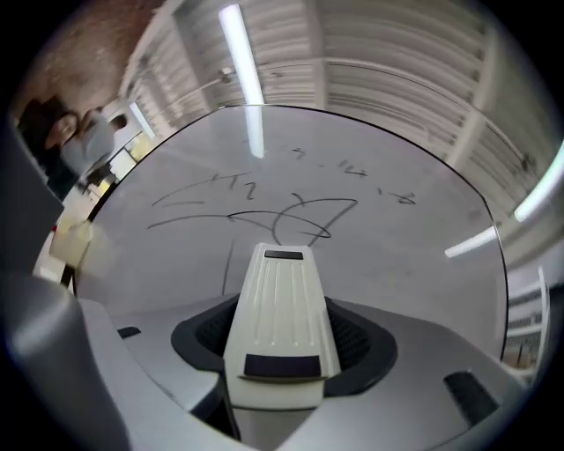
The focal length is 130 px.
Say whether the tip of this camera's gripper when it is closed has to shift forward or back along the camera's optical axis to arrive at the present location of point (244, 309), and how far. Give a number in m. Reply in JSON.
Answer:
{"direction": "back", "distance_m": 0.038}

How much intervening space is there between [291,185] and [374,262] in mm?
136

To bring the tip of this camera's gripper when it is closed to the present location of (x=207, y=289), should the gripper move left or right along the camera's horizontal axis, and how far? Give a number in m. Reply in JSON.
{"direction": "left", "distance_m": 0.066}

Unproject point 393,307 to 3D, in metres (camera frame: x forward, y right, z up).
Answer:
(0.093, 0.105, -0.077)

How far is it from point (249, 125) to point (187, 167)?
0.204 meters

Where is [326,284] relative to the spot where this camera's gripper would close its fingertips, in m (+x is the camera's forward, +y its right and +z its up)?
(0.005, 0.046, 0.002)

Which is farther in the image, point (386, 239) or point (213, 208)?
point (213, 208)

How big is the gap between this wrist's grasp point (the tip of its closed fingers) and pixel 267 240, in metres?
0.049

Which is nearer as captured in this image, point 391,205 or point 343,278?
point 343,278

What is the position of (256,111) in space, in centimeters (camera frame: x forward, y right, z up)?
(37.5, -9.6, 40.7)

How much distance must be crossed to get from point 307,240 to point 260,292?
74 mm

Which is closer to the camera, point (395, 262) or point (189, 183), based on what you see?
point (395, 262)

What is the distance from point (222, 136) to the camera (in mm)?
279

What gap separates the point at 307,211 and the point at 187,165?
0.848 feet

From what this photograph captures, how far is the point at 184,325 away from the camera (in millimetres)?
49

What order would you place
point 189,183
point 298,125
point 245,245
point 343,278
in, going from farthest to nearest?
point 298,125, point 189,183, point 245,245, point 343,278

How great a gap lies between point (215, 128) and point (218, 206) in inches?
13.14

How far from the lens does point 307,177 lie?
0.182 m

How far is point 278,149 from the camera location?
0.226 m

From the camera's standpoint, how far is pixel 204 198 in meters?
0.170

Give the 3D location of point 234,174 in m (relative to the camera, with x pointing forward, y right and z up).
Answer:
(0.193, -0.075, 0.082)

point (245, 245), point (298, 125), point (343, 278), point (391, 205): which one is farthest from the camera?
point (298, 125)

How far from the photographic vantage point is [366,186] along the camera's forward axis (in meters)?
0.172

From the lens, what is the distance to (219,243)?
0.444ft

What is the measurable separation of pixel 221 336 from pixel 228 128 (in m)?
0.435

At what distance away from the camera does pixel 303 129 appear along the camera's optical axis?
10.69 inches

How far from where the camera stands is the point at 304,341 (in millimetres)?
55
